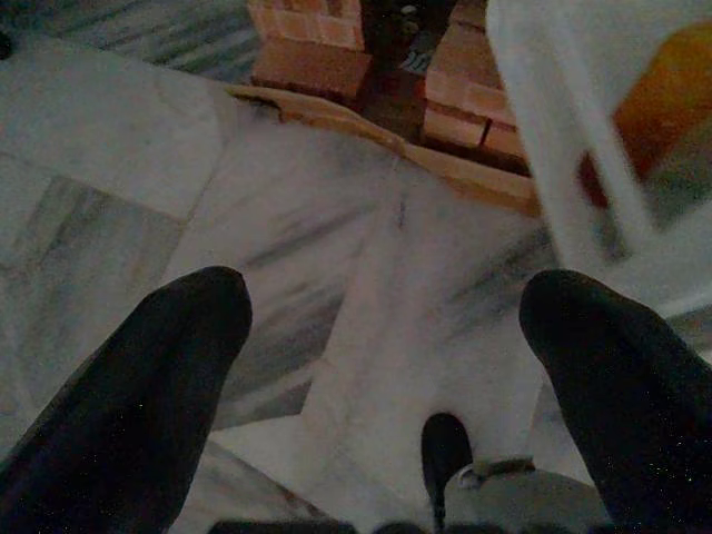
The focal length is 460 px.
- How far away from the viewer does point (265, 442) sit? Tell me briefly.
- The camera is separated from point (265, 442) by 658 mm.
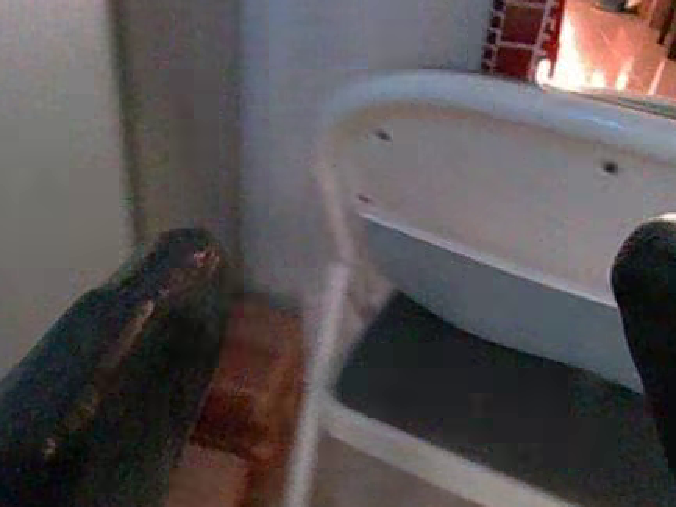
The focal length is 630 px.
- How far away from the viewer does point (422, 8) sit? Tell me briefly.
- The camera is separated from point (422, 8) by 831 mm.
